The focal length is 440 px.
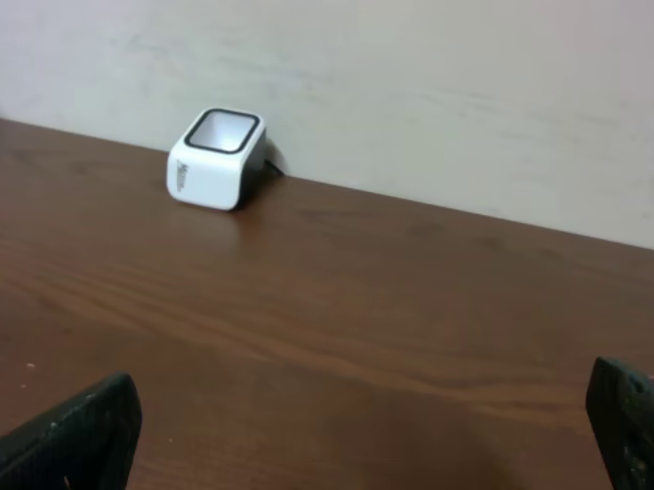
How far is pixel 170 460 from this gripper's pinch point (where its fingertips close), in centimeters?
20.7

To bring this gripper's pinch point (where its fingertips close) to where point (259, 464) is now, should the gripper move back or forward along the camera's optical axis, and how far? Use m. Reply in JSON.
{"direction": "forward", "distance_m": 0.163}

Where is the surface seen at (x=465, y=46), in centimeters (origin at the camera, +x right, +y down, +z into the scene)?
(15.9, -22.8, 49.5)

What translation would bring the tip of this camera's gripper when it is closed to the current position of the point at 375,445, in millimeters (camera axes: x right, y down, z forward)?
(25, 91, 180)

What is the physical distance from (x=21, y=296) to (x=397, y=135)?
0.428 metres

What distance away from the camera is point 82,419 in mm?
74

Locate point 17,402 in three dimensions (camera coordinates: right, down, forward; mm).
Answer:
(-189, 96, 280)

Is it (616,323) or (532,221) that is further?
(532,221)

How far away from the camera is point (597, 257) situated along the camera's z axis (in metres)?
0.511

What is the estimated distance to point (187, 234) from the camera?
1.522 feet

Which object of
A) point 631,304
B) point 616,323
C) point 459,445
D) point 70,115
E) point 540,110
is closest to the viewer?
point 459,445

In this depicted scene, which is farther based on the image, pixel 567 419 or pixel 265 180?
pixel 265 180

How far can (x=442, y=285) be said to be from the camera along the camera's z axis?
431 mm

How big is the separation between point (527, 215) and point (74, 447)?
0.585 m

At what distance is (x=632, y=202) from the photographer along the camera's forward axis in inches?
20.63

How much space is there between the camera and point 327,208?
1.796 ft

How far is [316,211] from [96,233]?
0.235 m

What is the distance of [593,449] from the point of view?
0.085 m

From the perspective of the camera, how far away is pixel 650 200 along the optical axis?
51.8 centimetres

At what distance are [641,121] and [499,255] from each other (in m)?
0.225

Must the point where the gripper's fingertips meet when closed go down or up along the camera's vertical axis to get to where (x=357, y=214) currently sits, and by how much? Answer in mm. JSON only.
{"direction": "up", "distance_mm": 72}

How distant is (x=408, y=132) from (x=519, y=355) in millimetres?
316

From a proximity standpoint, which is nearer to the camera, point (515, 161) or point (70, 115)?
point (515, 161)

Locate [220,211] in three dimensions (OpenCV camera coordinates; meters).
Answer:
(-0.121, -0.038, 0.512)

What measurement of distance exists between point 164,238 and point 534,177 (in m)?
0.441

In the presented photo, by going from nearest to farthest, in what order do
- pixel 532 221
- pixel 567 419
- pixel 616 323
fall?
1. pixel 567 419
2. pixel 616 323
3. pixel 532 221

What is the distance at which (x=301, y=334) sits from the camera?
13.93 inches
